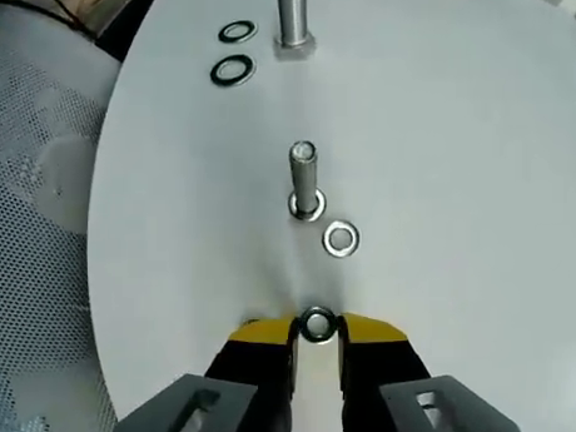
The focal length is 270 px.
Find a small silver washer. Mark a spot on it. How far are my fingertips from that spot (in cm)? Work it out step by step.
Where the fingertips would meet: at (329, 308), depth ≈ 12.8 cm
Small silver washer: at (339, 252), depth ≈ 13.3 cm
Forward = object depth - fingertip depth = 13.3 - 12.8 = 0.5 cm
Right of the fingertips ≈ 0.5 cm
Down from the fingertips ≈ -2.9 cm
Distance = √(forward² + right² + down²) = √(0.5² + 0.5² + (-2.9)²) = 3.0 cm
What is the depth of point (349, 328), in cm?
9.1
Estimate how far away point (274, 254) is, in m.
0.134
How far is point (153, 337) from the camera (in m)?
0.119
